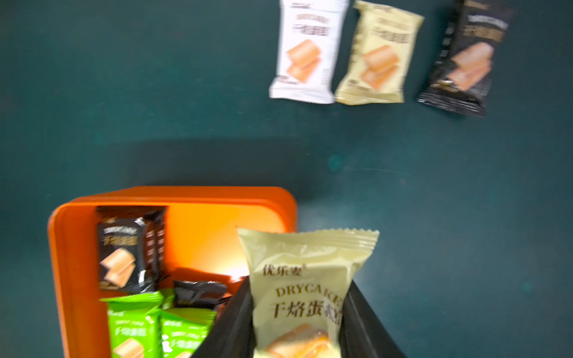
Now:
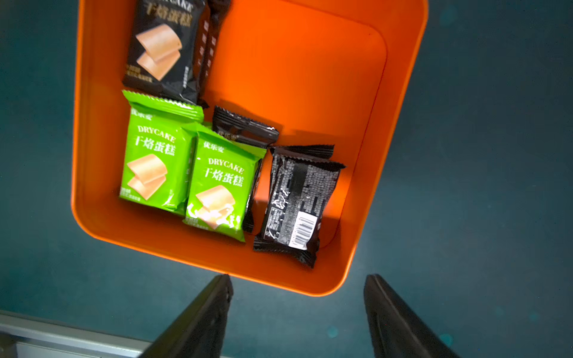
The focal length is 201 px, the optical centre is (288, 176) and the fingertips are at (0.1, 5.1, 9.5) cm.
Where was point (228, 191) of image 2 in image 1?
[190, 353]
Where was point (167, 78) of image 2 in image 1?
[128, 284]
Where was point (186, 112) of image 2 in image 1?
[149, 297]
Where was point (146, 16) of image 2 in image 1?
[105, 247]
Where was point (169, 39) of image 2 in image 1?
[124, 257]
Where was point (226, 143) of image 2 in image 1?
[182, 318]
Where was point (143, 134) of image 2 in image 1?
[120, 325]
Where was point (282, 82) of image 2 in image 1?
[221, 244]
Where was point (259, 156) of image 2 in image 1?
[208, 322]
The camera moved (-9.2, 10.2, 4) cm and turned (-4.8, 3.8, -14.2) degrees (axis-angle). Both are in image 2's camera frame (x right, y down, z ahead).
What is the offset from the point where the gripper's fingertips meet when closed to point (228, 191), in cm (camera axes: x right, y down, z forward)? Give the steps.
In image 1: (190, 353)
Lens distortion: small, but non-square pixels can throw off triangulation
Estimated depth ≈ 15.5 cm
Right of the camera ≈ -4.6 cm
Down from the camera ≈ 1.0 cm
Offset = (right, down, depth) - fingertips = (-4.6, 1.0, 15.5) - (0.1, 5.1, 9.5) = (-4.7, -4.1, 6.0) cm
Between the fingers? no
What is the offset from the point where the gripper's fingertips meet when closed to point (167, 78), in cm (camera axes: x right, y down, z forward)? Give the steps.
In image 1: (128, 284)
Lens distortion: small, but non-square pixels can throw off triangulation
Estimated depth ≈ 14.2 cm
Right of the camera ≈ -8.6 cm
Down from the camera ≈ -6.5 cm
Offset = (right, down, depth) - fingertips = (-8.6, -6.5, 14.2) - (0.1, 5.1, 9.5) = (-8.7, -11.6, 4.7) cm
Between the fingers? no
